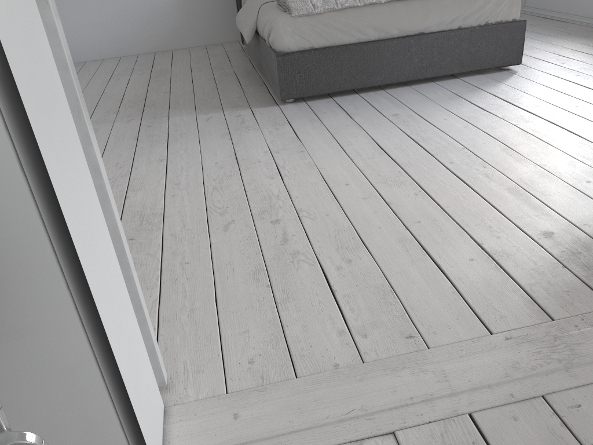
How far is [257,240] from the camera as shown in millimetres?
1844

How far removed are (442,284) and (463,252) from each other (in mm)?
193

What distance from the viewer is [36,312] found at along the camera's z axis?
790 millimetres

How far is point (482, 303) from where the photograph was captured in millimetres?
1433

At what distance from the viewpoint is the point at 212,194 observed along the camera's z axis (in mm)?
2206

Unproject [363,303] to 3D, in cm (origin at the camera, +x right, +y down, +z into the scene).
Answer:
(19, 24, 148)

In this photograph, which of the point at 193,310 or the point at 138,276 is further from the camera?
the point at 138,276

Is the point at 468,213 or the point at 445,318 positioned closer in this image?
the point at 445,318

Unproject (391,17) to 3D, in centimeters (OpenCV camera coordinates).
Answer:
(57, -122, 309)

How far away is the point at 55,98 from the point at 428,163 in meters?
1.77

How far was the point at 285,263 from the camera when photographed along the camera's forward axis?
1.70m

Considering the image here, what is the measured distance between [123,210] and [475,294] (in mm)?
1459

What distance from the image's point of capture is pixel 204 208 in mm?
2105

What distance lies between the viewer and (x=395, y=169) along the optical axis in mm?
2264

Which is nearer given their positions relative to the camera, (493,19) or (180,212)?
(180,212)

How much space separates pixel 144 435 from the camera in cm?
97

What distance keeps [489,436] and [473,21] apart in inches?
112

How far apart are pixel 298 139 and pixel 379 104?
27.3 inches

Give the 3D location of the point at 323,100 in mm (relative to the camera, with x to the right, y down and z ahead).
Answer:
(171, -765, 3270)

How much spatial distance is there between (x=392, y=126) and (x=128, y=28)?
3576 mm

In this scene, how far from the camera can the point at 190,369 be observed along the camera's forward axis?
1.32m

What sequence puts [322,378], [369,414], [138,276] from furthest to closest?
[138,276] > [322,378] > [369,414]

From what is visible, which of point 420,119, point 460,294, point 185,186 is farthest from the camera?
point 420,119
